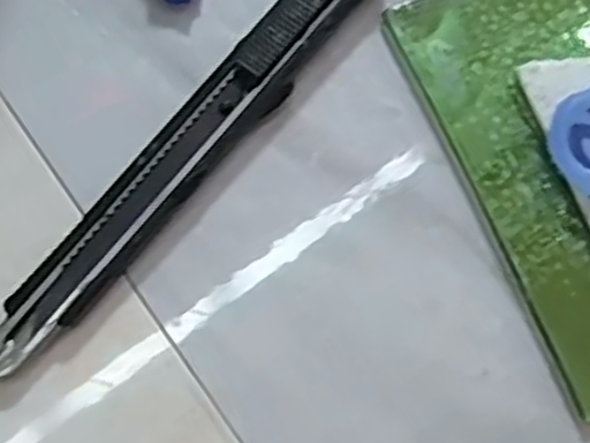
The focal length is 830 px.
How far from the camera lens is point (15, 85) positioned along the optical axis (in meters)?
0.203

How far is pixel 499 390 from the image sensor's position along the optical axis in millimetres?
189

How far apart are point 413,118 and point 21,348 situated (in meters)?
0.107

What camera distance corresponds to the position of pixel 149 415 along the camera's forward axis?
185 millimetres

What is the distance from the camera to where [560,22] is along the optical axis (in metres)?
0.208

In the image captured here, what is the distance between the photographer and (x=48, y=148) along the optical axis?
200 millimetres

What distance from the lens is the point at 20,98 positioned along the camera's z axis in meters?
0.202

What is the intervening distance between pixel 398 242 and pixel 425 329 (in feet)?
0.069

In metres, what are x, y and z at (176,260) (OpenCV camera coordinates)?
(-0.028, 0.009, 0.195)

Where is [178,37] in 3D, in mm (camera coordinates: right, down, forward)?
(-30, -47, 208)

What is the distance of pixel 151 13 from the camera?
20.9 cm

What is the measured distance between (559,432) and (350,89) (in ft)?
0.304

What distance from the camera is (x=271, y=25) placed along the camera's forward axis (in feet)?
0.647

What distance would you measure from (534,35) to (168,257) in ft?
0.343

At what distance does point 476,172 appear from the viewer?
198mm

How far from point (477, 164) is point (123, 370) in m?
0.095

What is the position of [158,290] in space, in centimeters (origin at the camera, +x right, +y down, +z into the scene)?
(-3.2, 1.6, 19.3)
